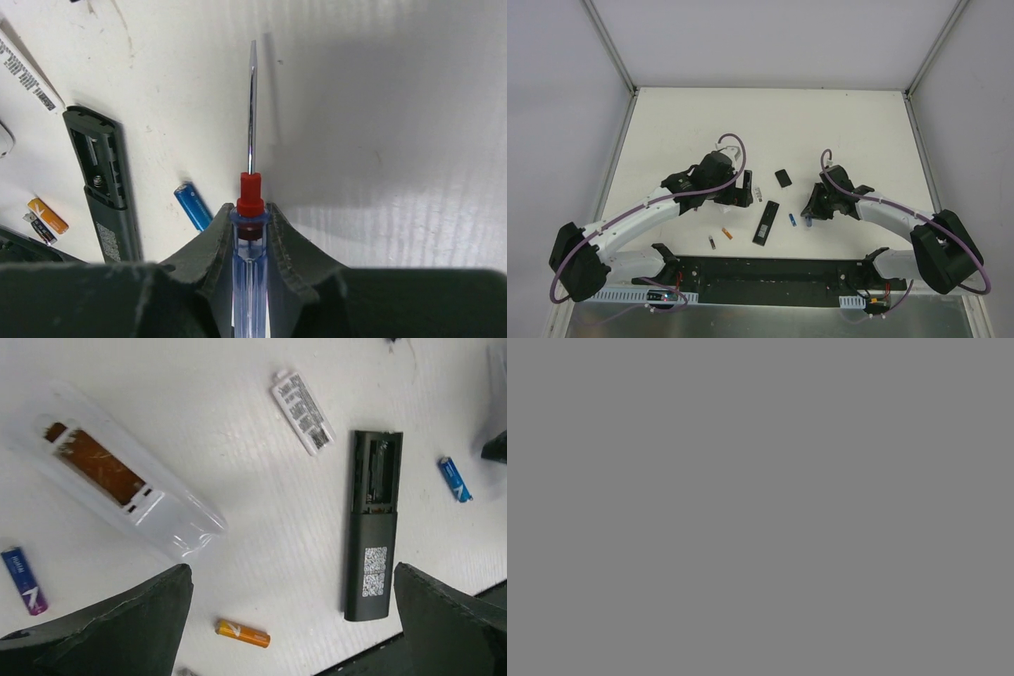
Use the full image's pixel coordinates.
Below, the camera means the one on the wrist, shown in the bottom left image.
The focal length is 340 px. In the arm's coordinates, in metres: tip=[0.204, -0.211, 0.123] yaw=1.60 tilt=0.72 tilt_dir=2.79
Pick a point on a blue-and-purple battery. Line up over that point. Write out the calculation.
Blue-and-purple battery: pixel (25, 579)
Going straight down, the gripper lands at: (252, 526)
Offset right in the picture ≈ -0.142 m
Offset up in the picture ≈ -0.024 m
Picture right, in the arm's axes = (cos(yaw), sin(yaw)) = (cos(1.60), sin(1.60)) = (-0.029, 1.000)
Picture up, in the arm's axes = (-sin(yaw), cos(yaw)) = (-1.000, -0.029)
Move = offset right × picture right + offset up × picture up = -0.142 × (-0.029, 1.000) + (-0.024) × (-1.000, -0.029) = (0.028, -0.141) m
Target = tip + move = (0.204, -0.211) + (0.028, -0.141) = (0.232, -0.352) m
Distance to move = √(0.028² + (-0.141)²) = 0.144 m
Lined up before the move (within 0.02 m)? 0.144 ≥ 0.02, so no
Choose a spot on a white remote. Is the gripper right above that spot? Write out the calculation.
White remote: pixel (114, 490)
Going straight down, the gripper lands at: (252, 526)
Offset right in the picture ≈ -0.084 m
Offset up in the picture ≈ 0.029 m
Picture right, in the arm's axes = (cos(yaw), sin(yaw)) = (cos(1.60), sin(1.60)) = (-0.029, 1.000)
Picture up, in the arm's axes = (-sin(yaw), cos(yaw)) = (-1.000, -0.029)
Move = offset right × picture right + offset up × picture up = -0.084 × (-0.029, 1.000) + 0.029 × (-1.000, -0.029) = (-0.027, -0.085) m
Target = tip + move = (0.204, -0.211) + (-0.027, -0.085) = (0.177, -0.296) m
Distance to move = √((-0.027)² + (-0.085)²) = 0.089 m
Lined up (within 0.02 m)? 0.089 ≥ 0.02, so no
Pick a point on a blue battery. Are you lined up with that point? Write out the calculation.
Blue battery: pixel (454, 479)
Going straight down, the gripper lands at: (252, 526)
Offset right in the picture ≈ 0.166 m
Offset up in the picture ≈ 0.031 m
Picture right, in the arm's axes = (cos(yaw), sin(yaw)) = (cos(1.60), sin(1.60)) = (-0.029, 1.000)
Picture up, in the arm's axes = (-sin(yaw), cos(yaw)) = (-1.000, -0.029)
Move = offset right × picture right + offset up × picture up = 0.166 × (-0.029, 1.000) + 0.031 × (-1.000, -0.029) = (-0.036, 0.165) m
Target = tip + move = (0.204, -0.211) + (-0.036, 0.165) = (0.168, -0.046) m
Distance to move = √((-0.036)² + 0.165²) = 0.169 m
Lined up (within 0.02 m)? 0.169 ≥ 0.02, so no
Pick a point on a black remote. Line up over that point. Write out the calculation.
Black remote: pixel (373, 526)
Going straight down, the gripper lands at: (252, 526)
Offset right in the picture ≈ 0.091 m
Offset up in the picture ≈ -0.004 m
Picture right, in the arm's axes = (cos(yaw), sin(yaw)) = (cos(1.60), sin(1.60)) = (-0.029, 1.000)
Picture up, in the arm's axes = (-sin(yaw), cos(yaw)) = (-1.000, -0.029)
Move = offset right × picture right + offset up × picture up = 0.091 × (-0.029, 1.000) + (-0.004) × (-1.000, -0.029) = (0.001, 0.091) m
Target = tip + move = (0.204, -0.211) + (0.001, 0.091) = (0.205, -0.120) m
Distance to move = √(0.001² + 0.091²) = 0.091 m
Lined up before the move (within 0.02 m)? 0.091 ≥ 0.02, so no
